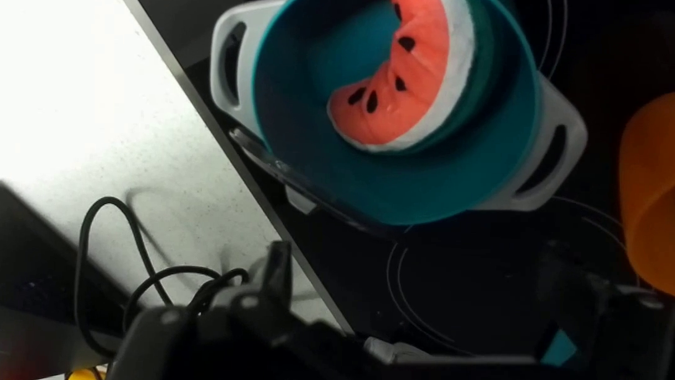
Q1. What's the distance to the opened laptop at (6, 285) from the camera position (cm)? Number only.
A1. 47.4

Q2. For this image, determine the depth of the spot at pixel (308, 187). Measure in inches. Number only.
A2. 7.9

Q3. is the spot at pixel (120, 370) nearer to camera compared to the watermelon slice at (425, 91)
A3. yes

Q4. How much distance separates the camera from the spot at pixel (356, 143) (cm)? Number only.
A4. 23.7

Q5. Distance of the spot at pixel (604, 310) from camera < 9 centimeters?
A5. no

